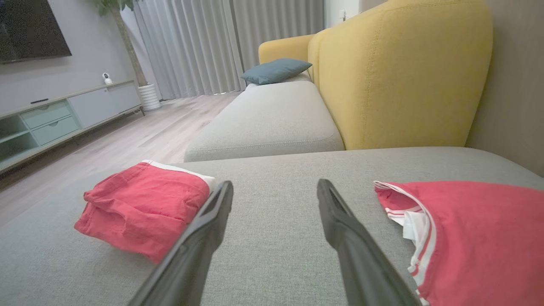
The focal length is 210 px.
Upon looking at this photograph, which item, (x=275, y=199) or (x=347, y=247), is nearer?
(x=347, y=247)

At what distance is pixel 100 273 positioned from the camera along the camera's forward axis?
273 mm

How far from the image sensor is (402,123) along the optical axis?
0.538 metres

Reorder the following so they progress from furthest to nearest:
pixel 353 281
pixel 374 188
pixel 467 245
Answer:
pixel 374 188, pixel 467 245, pixel 353 281

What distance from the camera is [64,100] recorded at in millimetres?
1921

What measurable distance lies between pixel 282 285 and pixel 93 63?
361.8 centimetres

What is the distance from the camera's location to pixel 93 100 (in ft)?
7.314

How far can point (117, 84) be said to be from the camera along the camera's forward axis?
8.313 feet

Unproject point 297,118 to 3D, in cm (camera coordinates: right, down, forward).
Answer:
(9.2, -18.9, 76.9)

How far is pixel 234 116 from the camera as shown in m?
0.893

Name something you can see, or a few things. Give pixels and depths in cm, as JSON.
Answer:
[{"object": "garment", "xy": [145, 212], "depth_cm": 28.5}]

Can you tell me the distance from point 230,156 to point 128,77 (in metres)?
3.448

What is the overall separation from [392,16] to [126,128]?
2857 mm

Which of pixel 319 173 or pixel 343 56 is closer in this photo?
pixel 319 173

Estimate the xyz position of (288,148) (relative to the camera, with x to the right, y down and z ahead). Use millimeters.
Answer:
(53, -68, 668)

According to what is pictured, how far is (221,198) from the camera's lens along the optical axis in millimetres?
95

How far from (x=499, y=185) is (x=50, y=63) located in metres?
3.436

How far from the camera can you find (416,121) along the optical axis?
531mm
